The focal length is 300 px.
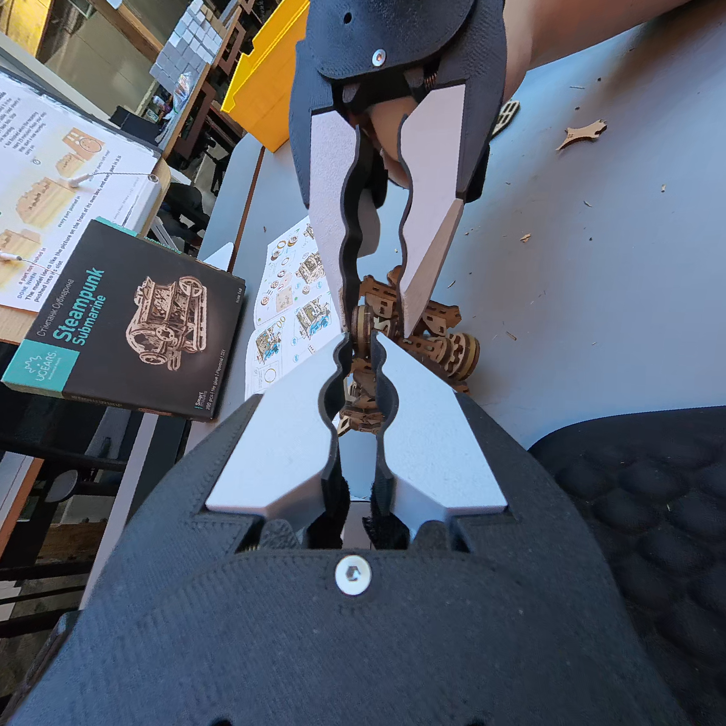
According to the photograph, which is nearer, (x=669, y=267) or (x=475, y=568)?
(x=475, y=568)

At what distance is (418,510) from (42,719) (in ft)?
0.204

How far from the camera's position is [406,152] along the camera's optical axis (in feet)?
0.427

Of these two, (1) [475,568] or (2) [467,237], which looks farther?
(2) [467,237]

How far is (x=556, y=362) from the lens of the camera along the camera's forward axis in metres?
0.171

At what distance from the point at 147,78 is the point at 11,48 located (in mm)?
1696

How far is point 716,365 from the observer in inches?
5.23

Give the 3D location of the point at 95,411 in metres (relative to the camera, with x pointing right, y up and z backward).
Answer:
(-0.907, -0.166, -1.034)

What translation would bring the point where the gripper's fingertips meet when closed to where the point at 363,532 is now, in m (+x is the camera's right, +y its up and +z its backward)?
(0.001, -0.126, -0.047)

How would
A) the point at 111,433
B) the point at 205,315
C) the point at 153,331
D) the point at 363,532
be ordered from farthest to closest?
the point at 111,433, the point at 205,315, the point at 153,331, the point at 363,532

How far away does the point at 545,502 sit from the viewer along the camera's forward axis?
0.065 meters

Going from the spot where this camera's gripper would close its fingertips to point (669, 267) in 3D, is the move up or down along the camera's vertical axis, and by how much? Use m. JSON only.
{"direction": "up", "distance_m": 0.035}

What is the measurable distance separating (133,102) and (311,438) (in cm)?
686.2

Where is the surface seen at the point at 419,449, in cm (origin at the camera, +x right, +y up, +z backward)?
(1.4, -2.2, -7.7)

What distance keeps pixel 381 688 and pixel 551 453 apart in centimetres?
13.4

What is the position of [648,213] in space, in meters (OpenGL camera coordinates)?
(0.160, 0.084, -0.170)

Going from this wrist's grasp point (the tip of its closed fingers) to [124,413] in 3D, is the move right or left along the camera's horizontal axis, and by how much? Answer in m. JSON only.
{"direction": "left", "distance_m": 0.857}

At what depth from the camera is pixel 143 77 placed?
4.666m

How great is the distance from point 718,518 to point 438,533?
0.393 feet

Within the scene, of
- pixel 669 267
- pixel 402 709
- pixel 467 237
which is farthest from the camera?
pixel 467 237

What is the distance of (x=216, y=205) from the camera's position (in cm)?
70.7

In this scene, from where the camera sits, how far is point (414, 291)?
14.2cm

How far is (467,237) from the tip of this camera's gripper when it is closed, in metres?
0.147

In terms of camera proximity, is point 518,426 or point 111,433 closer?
point 518,426

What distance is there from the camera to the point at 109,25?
4386mm

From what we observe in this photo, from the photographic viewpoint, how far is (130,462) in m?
0.475

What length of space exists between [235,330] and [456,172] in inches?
14.36
